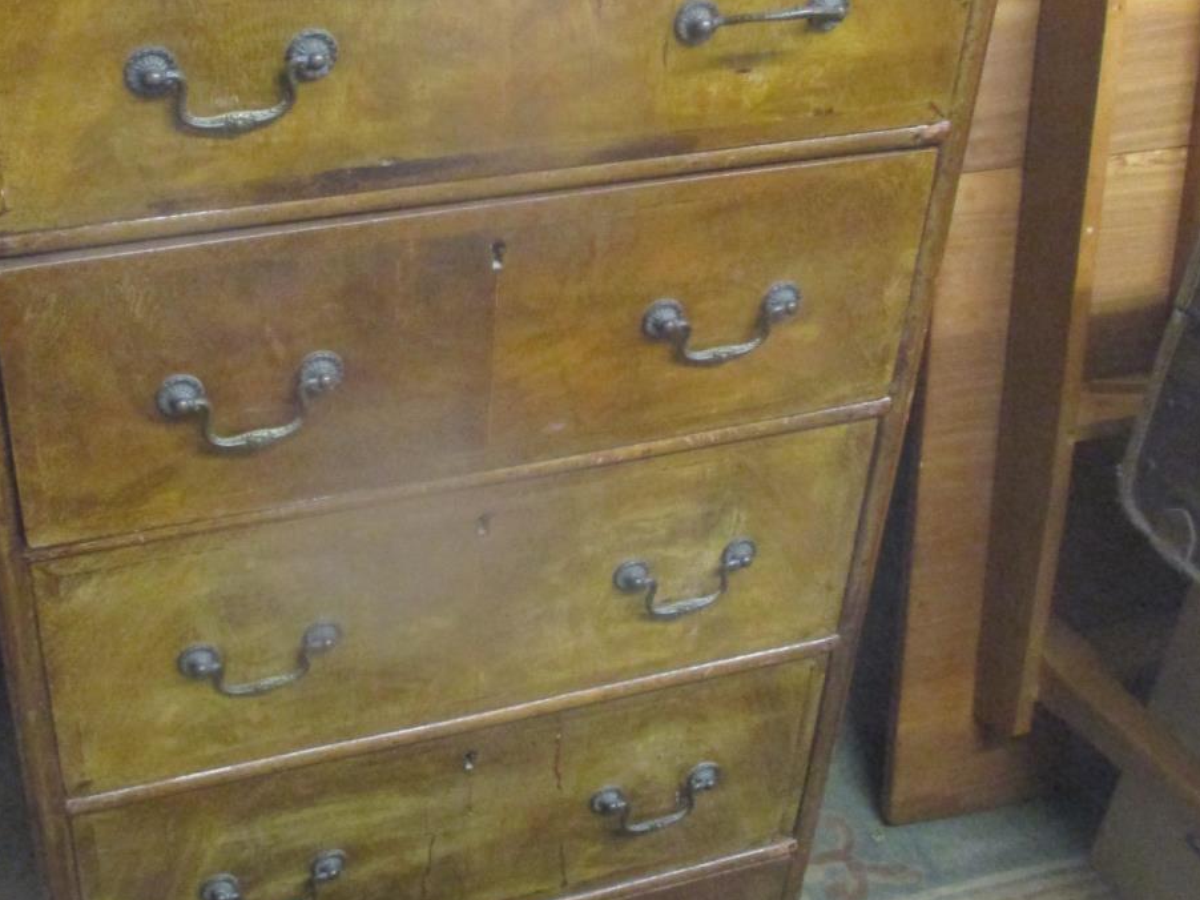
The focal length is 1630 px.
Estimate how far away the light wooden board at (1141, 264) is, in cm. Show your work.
Opposite edges: (1148, 150), (1129, 376)
Real span ≈ 22.0 cm
Apparent span = √((1148 - 1129)² + (376 - 150)²) = 227 px
Depth = focal length × real span / apparent span = 1630 × 22.0 / 227 = 158.0 cm
